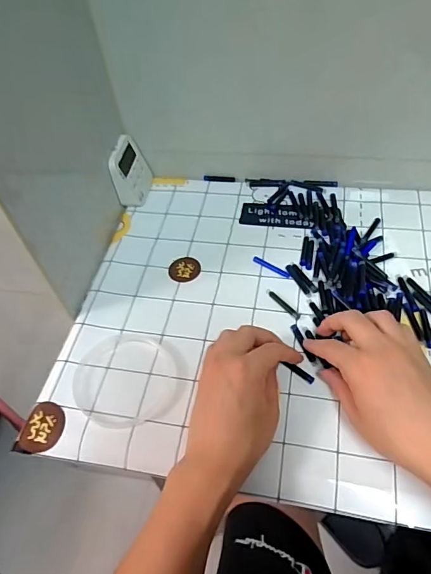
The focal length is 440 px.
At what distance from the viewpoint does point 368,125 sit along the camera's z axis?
1.856 ft

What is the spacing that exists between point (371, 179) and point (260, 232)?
17.8 cm

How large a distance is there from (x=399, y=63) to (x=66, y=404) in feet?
1.753

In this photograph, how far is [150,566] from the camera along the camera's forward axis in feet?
1.016

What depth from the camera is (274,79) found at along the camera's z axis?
1.815ft

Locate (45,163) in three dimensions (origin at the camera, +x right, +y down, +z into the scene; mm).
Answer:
(-238, -173, 608)

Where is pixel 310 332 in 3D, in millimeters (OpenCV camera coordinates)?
(102, 49, 468)

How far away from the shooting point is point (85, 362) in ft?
1.544

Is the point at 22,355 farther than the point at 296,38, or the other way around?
the point at 22,355

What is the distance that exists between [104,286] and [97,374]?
0.123 metres

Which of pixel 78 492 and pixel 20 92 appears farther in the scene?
pixel 78 492

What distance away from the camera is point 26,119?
57.3 centimetres

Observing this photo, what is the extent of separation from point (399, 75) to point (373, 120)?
0.191 ft

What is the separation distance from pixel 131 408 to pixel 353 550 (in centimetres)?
75.0

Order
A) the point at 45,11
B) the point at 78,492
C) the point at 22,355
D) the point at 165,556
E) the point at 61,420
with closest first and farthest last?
the point at 165,556
the point at 61,420
the point at 45,11
the point at 22,355
the point at 78,492

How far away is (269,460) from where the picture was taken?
398 mm

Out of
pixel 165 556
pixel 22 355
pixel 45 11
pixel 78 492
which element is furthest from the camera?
pixel 78 492

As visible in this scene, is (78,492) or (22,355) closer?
(22,355)

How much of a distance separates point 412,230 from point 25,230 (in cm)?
52.6

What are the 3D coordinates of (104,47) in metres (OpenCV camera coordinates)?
(-0.137, -0.295, 0.537)

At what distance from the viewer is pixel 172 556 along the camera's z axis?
314mm

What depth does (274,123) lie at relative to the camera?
58.6 cm

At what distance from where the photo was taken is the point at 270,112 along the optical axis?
579 millimetres
